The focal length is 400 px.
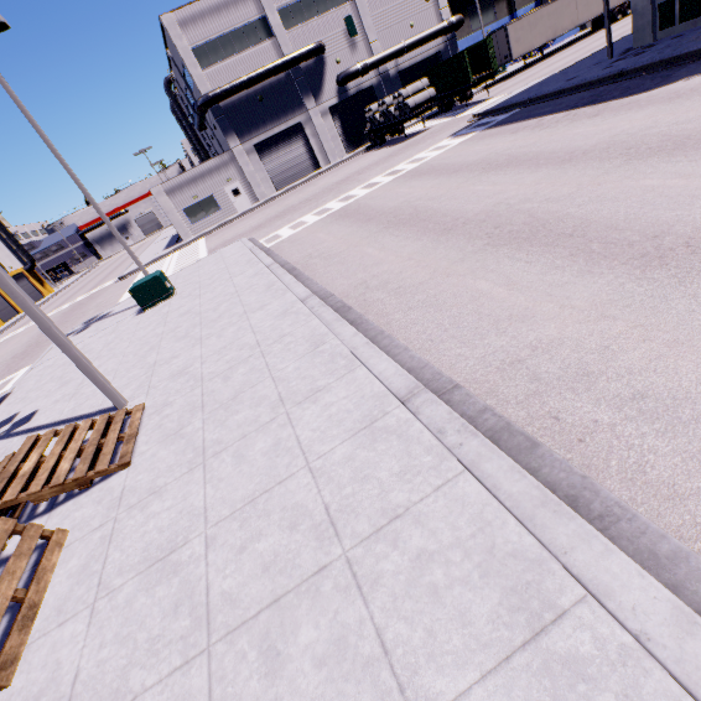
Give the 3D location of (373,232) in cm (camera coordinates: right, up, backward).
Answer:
(72, 367, -1235)

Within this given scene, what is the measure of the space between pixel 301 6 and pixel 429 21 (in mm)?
12440

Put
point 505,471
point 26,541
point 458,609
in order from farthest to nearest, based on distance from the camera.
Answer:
1. point 26,541
2. point 505,471
3. point 458,609

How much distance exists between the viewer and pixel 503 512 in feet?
9.68

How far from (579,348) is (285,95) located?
1587 inches

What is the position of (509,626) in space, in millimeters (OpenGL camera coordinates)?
(966, -1672, -2354)

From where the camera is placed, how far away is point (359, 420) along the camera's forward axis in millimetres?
4598

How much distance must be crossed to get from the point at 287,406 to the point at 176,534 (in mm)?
1983

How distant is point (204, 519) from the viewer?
4.35 metres

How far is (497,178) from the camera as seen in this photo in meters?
11.3

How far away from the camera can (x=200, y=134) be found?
2184 inches

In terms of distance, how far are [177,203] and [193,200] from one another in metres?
1.43

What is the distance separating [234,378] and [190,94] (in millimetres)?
45419

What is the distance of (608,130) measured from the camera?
10.6m

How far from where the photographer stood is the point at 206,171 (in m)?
36.3

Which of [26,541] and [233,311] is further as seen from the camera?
[233,311]

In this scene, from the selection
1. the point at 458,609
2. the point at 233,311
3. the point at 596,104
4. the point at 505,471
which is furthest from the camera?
the point at 596,104

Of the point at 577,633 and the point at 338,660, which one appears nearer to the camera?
the point at 577,633

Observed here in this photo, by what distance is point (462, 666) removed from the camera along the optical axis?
229 centimetres

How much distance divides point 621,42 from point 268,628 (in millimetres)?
31624

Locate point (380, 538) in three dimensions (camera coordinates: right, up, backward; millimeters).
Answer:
(251, -1542, -3226)

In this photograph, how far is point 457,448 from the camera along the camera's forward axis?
3600 millimetres

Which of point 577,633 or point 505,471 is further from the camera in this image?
point 505,471
